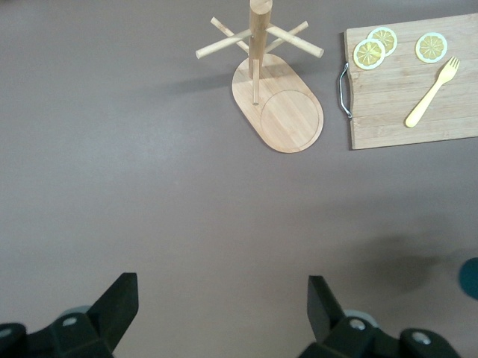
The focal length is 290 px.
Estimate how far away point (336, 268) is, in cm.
63.1
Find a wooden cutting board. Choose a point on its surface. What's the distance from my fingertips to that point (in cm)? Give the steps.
Where the fingertips would meet: at (223, 291), depth ≈ 16.4 cm
Wooden cutting board: at (385, 92), depth ≈ 57.9 cm
Forward = object depth − fingertip depth = 57.9 − 16.4 = 41.5 cm
Right of the fingertips ≈ 30.1 cm
Down from the fingertips ≈ -24.2 cm
Distance = √(forward² + right² + down²) = √(41.5² + 30.1² + (-24.2)²) = 56.7 cm
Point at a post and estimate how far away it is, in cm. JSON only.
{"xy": [259, 18], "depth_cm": 31.8}
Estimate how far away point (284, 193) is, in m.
0.619
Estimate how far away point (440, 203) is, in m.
0.615
